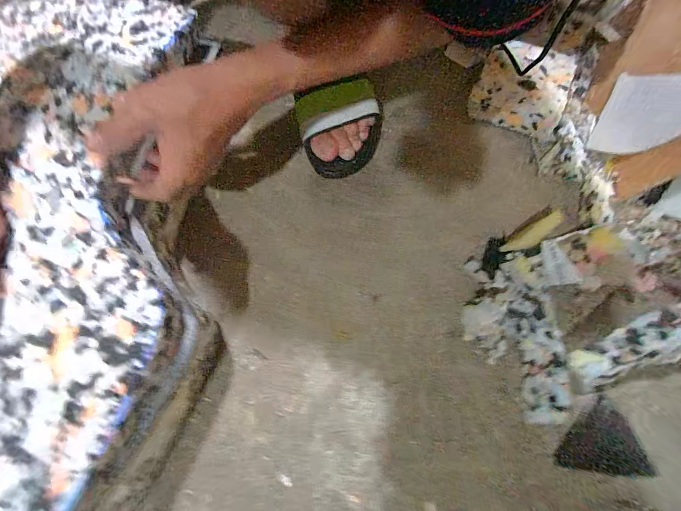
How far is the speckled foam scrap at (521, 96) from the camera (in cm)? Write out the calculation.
Opposite edges: (480, 73), (568, 101)
Physical size ≈ 12.1 cm
Size in pixels = √((568 − 480)² + (101 − 73)²) = 92 px
Focal length ≈ 320 px
Depth = focal length × physical size / size in pixels = 320 × 12.1 / 92 = 42.1 cm
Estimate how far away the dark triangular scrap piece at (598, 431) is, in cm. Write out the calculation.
Opposite edges: (553, 455), (647, 456)
Physical size ≈ 8.6 cm
Size in pixels = √((647 − 553)² + (456 − 455)²) = 94 px
Depth = focal length × physical size / size in pixels = 320 × 8.6 / 94 = 29.3 cm
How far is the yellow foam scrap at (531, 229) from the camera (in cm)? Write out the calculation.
Opposite edges: (502, 252), (560, 209)
Physical size ≈ 8.3 cm
Size in pixels = √((560 − 502)² + (252 − 209)²) = 72 px
Depth = focal length × physical size / size in pixels = 320 × 8.3 / 72 = 36.9 cm
